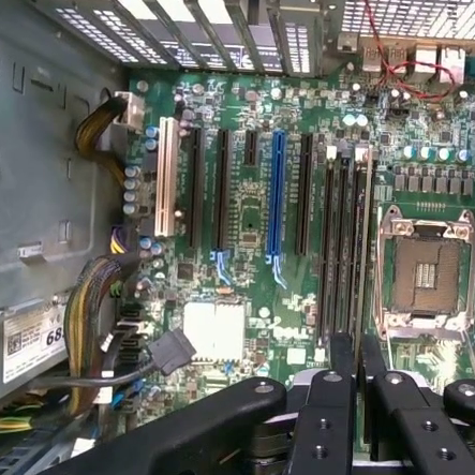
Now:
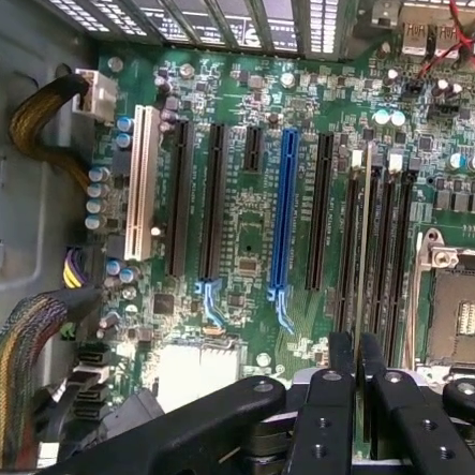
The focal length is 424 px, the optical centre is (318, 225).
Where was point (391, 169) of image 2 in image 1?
[358, 160]
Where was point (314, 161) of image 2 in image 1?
[298, 155]
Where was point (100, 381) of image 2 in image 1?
[138, 331]
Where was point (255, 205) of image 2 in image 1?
[254, 191]
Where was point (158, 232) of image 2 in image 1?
[179, 214]
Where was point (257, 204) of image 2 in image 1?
[256, 190]
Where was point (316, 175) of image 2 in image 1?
[300, 166]
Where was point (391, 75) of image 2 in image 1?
[355, 87]
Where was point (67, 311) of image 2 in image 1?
[120, 268]
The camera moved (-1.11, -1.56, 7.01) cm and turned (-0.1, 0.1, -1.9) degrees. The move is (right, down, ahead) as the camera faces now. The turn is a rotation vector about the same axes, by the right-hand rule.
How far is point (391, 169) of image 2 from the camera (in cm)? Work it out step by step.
Same point in image 1: (358, 160)
Lens distortion: small
Without the rotation = (358, 160) rotated by (0.1, -0.1, 1.9) degrees = (359, 161)
Disparity in x = 359 - 391 = -32 px
Pixels from centre = 359 - 318 = 41 px
Depth = (focal length × move right - pixels from centre × move ahead) / disparity = (424 × (-1.11) - 41 × 7.01) / (-32) = (-470.64 - 287.41) / (-32) = -758.05 / (-32) = 23.7 cm
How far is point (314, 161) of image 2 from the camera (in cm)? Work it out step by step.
Same point in image 1: (298, 155)
Lens distortion: small
Without the rotation = (298, 155) rotated by (0.1, -0.1, 1.9) degrees = (300, 154)
Disparity in x = 300 - 314 = -14 px
Pixels from centre = 300 - 318 = -18 px
Depth = (focal length × move right - pixels from centre × move ahead) / disparity = (424 × (-1.11) - (-18) × 7.01) / (-14) = (-470.64 - (-126.18)) / (-14) = -344.46 / (-14) = 24.6 cm
